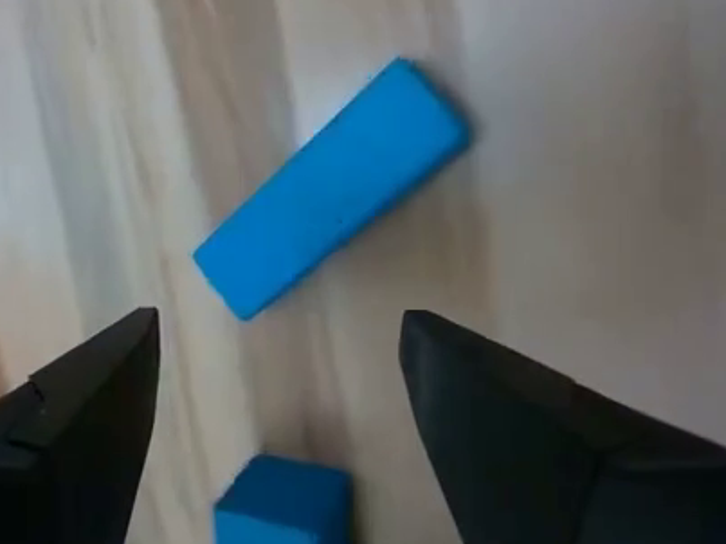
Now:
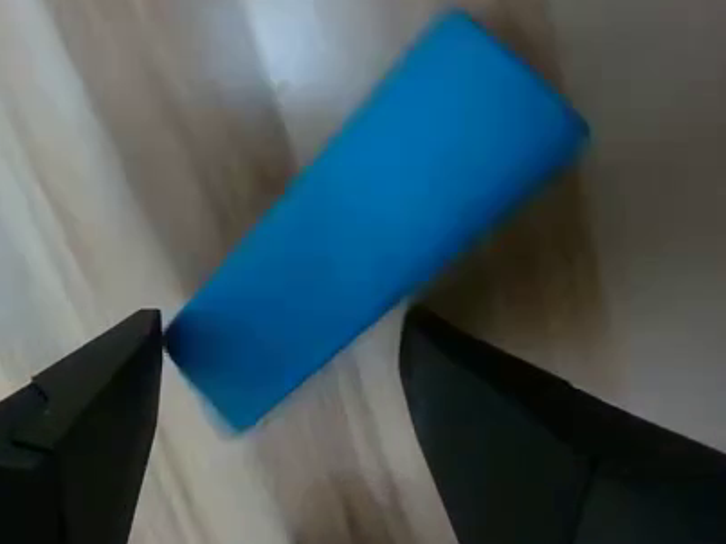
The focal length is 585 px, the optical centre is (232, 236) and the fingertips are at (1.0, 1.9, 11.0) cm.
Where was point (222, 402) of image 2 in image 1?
[229, 298]
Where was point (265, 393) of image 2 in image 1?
[255, 293]
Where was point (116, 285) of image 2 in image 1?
[169, 220]
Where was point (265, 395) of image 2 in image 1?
[255, 294]
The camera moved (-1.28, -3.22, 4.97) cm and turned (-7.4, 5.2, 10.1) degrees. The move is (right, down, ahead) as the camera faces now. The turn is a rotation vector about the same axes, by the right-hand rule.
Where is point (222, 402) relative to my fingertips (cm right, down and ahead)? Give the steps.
Match in image 1: (229, 298)
Lens distortion: small
Corrected for the turn = (229, 298) rotated by (7.4, -5.2, -10.1) degrees = (180, 227)
Disparity in y = 227 − 402 = -175 px
Pixels from centre = 227 − 236 = -9 px
Depth = (focal length × move down − pixels from centre × move ahead) ÷ disparity = (585 × (-3.22) − (-9) × 4.97) ÷ (-175) = (-1883.7 − (-44.73)) ÷ (-175) = -1838.97 ÷ (-175) = 10.5 cm
Right of the camera = (x − centre x) × depth ÷ focal length = (222 − 232) × 10.5 ÷ 585 = -0.2 cm
Down from the camera = (y − centre y) × depth ÷ focal length = (402 − 236) × 10.5 ÷ 585 = 3.0 cm
Offset = (right, down, depth) − fingertips = (-0.2, 3.0, 10.5) − (1.0, 1.9, 11.0) = (-1.2, 1.1, -0.5) cm
Between the fingers? yes
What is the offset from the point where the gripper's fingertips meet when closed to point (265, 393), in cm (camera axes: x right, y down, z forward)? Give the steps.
Match in image 1: (255, 293)
Lens distortion: small
Corrected for the turn = (255, 293) rotated by (7.4, -5.2, -10.1) degrees = (205, 217)
Disparity in y = 217 − 393 = -176 px
Pixels from centre = 217 − 236 = -19 px
Depth = (focal length × move down − pixels from centre × move ahead) ÷ disparity = (585 × (-3.22) − (-19) × 4.97) ÷ (-176) = (-1883.7 − (-94.43)) ÷ (-176) = -1789.27 ÷ (-176) = 10.2 cm
Right of the camera = (x − centre x) × depth ÷ focal length = (265 − 232) × 10.2 ÷ 585 = 0.6 cm
Down from the camera = (y − centre y) × depth ÷ focal length = (393 − 236) × 10.2 ÷ 585 = 2.7 cm
Offset = (right, down, depth) − fingertips = (0.6, 2.7, 10.2) − (1.0, 1.9, 11.0) = (-0.4, 0.8, -0.8) cm
Between the fingers? yes
